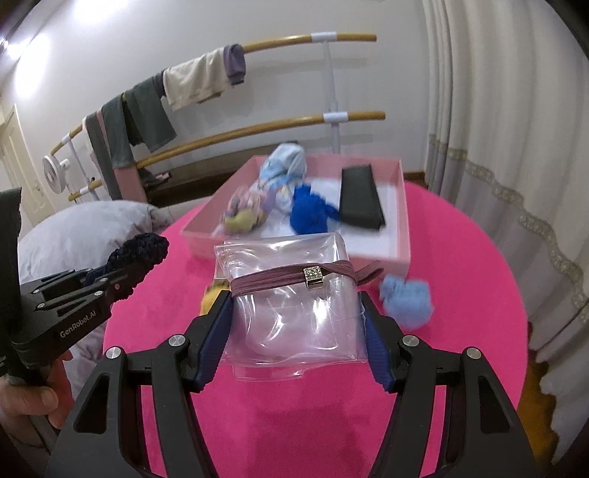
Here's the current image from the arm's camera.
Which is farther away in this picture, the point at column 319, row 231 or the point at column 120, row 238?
point at column 120, row 238
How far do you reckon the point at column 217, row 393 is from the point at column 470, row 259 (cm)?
33.5
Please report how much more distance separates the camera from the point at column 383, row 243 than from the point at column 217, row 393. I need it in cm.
11.1
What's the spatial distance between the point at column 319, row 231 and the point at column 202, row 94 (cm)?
114.8
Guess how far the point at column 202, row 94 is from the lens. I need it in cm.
98.0
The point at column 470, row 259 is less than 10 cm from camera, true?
no
